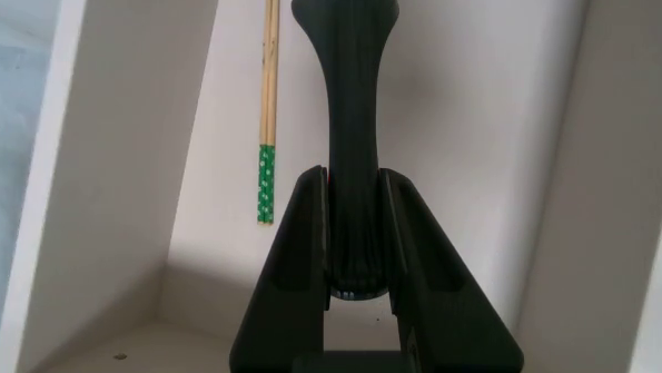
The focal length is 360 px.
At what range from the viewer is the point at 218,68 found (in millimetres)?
351

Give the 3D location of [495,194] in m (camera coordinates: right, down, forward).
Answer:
(0.142, 0.007, 0.313)

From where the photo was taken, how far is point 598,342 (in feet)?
0.65

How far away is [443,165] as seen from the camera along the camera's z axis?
32.1 centimetres

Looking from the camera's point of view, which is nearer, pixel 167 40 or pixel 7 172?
pixel 167 40

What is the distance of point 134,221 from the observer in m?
0.30

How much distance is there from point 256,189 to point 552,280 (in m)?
0.26

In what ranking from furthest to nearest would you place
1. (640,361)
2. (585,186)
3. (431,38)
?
1. (431,38)
2. (585,186)
3. (640,361)

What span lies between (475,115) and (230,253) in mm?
259

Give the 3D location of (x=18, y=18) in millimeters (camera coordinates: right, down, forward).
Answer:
(-377, -203, 428)

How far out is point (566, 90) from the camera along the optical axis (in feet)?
0.96

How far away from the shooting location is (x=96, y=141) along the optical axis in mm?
247

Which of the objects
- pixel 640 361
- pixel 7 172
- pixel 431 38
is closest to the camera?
pixel 640 361

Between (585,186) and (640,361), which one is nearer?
(640,361)

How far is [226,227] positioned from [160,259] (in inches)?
2.74

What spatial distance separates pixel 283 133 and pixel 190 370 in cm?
21.6

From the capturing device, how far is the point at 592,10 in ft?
0.89

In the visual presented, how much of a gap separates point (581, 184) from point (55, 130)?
343 mm

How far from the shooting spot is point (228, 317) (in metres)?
0.34

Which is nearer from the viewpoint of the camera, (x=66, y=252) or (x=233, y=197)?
(x=66, y=252)

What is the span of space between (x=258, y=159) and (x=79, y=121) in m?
0.15

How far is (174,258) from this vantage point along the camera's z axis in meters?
0.35

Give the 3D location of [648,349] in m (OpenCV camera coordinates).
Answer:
(0.152, 0.078, 0.173)
